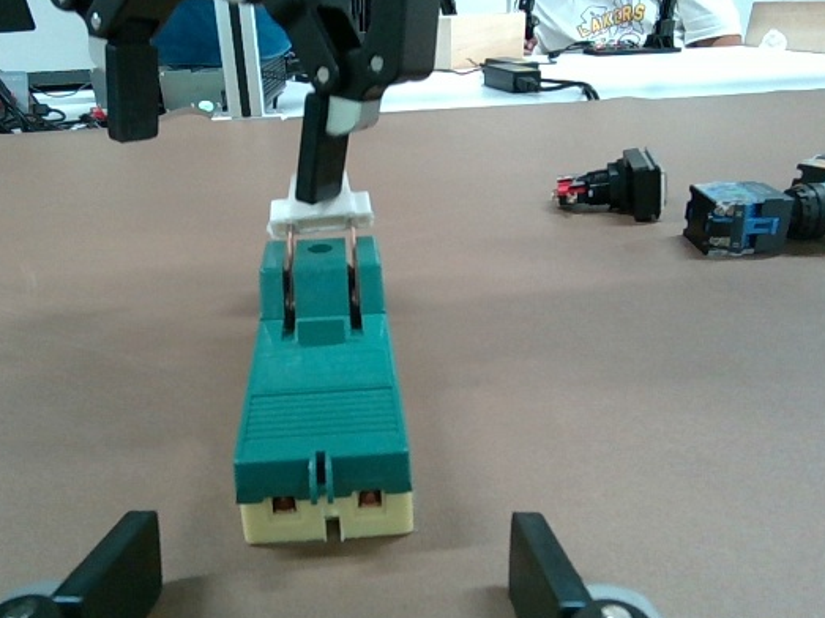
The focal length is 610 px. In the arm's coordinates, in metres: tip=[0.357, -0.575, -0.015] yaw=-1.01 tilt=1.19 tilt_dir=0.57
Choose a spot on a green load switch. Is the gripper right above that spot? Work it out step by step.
Green load switch: pixel (322, 420)
Spot straight below the gripper: (334, 548)
Offset right in the picture ≈ -0.001 m
Offset up in the picture ≈ 0.011 m
Picture right, in the arm's axes = (cos(yaw), sin(yaw)) = (cos(-1.01), sin(-1.01)) = (0.532, -0.847)
Picture up, in the arm's axes = (-sin(yaw), cos(yaw)) = (0.847, 0.532)
Move = offset right · picture right + offset up · picture up = -0.001 · (0.532, -0.847) + 0.011 · (0.847, 0.532) = (0.009, 0.007) m
Target = tip + move = (0.357, -0.575) + (0.009, 0.007) = (0.366, -0.568) m
Distance to move = √(0.009² + 0.007²) = 0.011 m
Lined up (within 0.02 m)? 0.011 < 0.02, so yes
